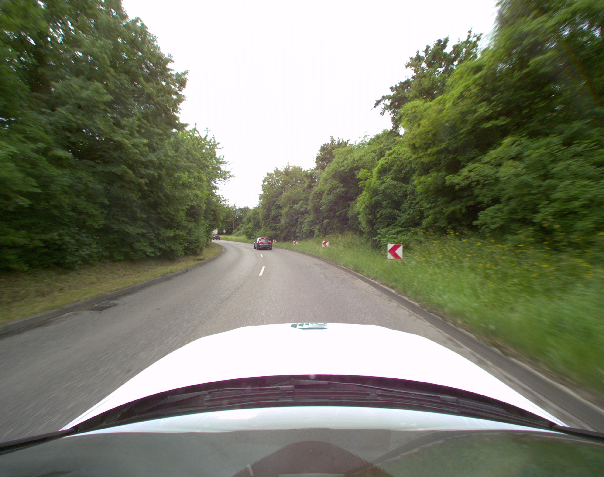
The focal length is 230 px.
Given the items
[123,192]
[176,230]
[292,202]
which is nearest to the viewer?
[123,192]

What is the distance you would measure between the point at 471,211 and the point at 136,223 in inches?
565

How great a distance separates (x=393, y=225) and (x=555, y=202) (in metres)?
6.67

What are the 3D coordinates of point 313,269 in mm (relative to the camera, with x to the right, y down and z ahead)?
(345, 1556, 11170)

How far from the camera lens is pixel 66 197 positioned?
6.37 m

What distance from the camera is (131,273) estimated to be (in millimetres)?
8947

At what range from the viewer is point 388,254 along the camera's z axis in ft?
25.3

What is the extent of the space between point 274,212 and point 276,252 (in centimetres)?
1932

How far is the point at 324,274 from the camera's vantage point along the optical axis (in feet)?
31.1

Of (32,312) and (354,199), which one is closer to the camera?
(32,312)

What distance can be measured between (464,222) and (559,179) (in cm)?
384

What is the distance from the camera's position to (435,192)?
10116 millimetres

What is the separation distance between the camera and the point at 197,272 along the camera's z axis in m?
10.3

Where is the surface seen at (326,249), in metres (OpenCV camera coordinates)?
(1.37, 0.79, 15.21)

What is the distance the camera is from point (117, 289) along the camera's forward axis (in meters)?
6.51

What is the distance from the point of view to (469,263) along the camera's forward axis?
212 inches

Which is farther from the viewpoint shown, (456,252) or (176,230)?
(176,230)

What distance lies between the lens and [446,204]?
9021 millimetres

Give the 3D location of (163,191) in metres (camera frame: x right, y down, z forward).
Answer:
(-7.00, -2.23, 11.09)

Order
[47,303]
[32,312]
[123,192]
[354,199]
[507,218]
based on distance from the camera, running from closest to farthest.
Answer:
1. [32,312]
2. [47,303]
3. [507,218]
4. [123,192]
5. [354,199]

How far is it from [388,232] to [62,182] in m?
12.3

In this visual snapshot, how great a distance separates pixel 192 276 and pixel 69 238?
3.86 meters

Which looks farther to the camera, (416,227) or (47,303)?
(416,227)
